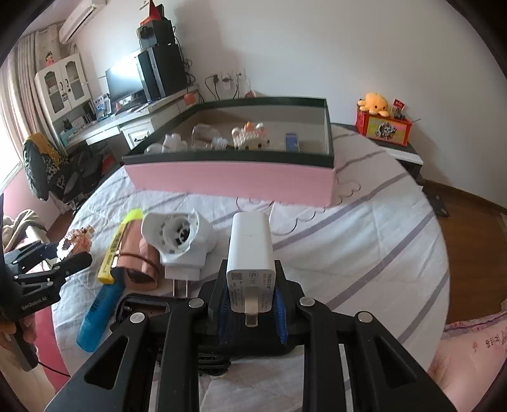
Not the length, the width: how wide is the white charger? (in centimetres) about 2.2 cm
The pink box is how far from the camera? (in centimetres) about 20.1 cm
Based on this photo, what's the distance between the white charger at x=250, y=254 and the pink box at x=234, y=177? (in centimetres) about 12.5 cm
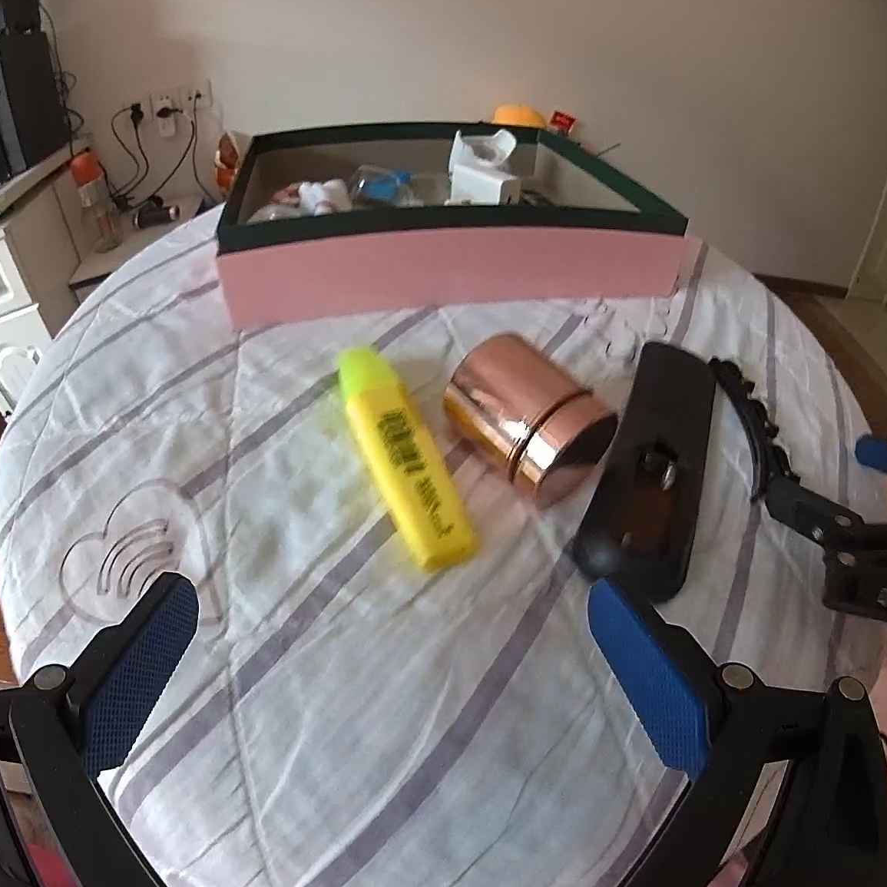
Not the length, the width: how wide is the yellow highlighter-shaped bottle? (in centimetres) about 2.6 cm
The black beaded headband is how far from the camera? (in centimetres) about 18.8 cm
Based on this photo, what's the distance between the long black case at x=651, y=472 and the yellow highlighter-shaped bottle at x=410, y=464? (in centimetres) about 9.5 cm
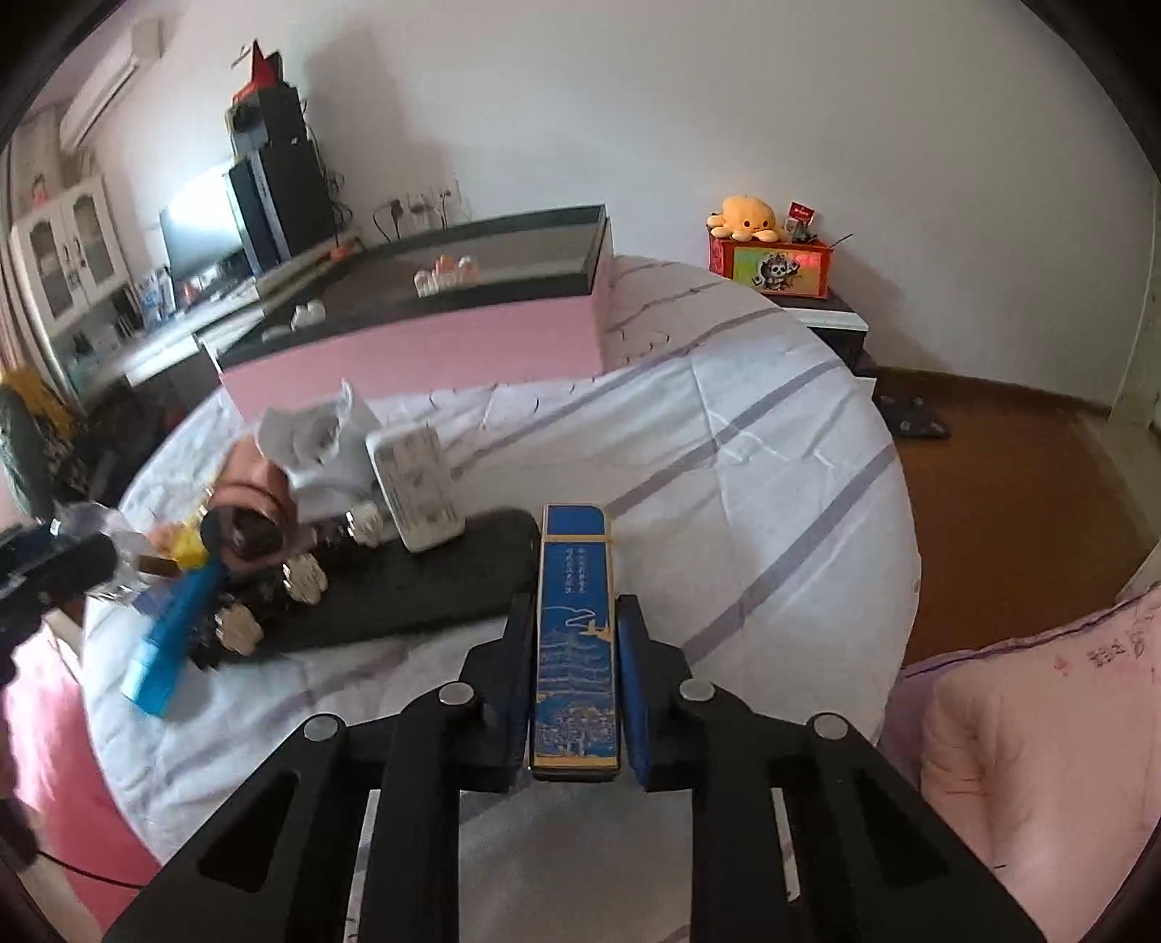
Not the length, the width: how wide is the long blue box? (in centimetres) about 1.8 cm
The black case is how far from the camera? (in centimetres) about 14.3 cm
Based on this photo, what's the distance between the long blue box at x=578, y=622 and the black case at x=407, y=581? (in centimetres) about 6.9 cm
